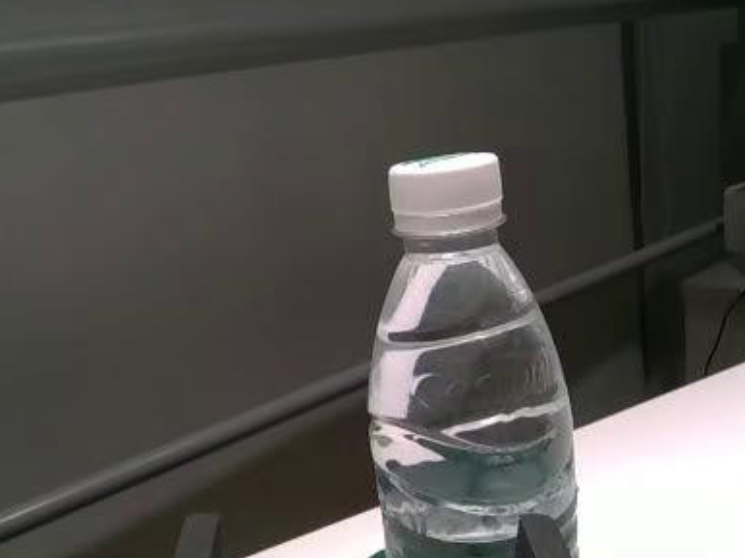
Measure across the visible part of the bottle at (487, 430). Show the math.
Real span ≈ 6.6 cm
Edge pixels: (369, 439), (573, 424)
Apparent span = √((573 − 369)² + (439 − 424)²) = 205 px
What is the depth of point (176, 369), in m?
0.879
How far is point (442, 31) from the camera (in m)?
0.764
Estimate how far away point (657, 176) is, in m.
1.331
